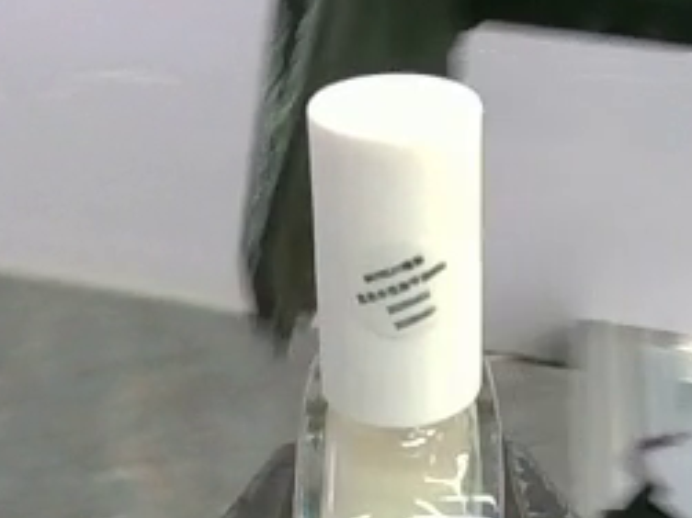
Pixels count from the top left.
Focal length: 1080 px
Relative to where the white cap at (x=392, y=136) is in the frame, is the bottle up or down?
Down.
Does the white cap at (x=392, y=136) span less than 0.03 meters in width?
Yes.
